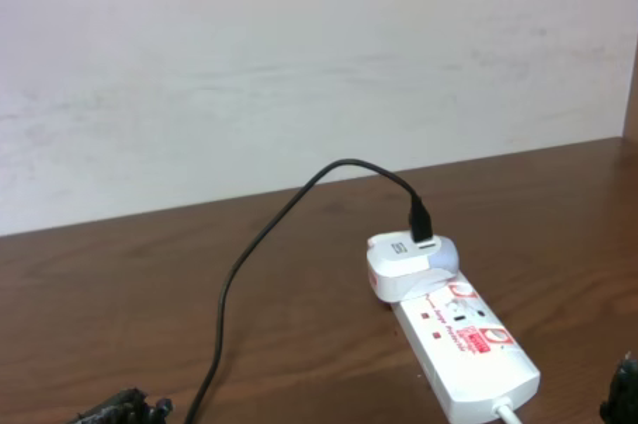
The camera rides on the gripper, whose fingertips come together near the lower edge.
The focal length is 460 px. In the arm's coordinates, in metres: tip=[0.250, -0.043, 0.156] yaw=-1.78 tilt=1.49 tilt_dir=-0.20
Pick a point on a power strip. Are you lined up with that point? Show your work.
Power strip: pixel (484, 376)
Where the gripper would land if lowered vertically: below the image
Error right in the image ≈ 0.068 m
Error up in the image ≈ 0.145 m
Image right, in the arm's axes = (cos(yaw), sin(yaw)) = (cos(-1.78), sin(-1.78)) = (-0.208, -0.978)
Image up, in the arm's axes = (-sin(yaw), cos(yaw)) = (0.978, -0.208)
Move = error right × image right + error up × image up = 0.068 × (-0.208, -0.978) + 0.145 × (0.978, -0.208) = (0.128, -0.097) m
Target = tip + move = (0.250, -0.043) + (0.128, -0.097) = (0.378, -0.140) m
Length of the move = √(0.128² + (-0.097)²) = 0.161 m
Lined up (within 0.02 m)? 0.161 ≥ 0.02, so no
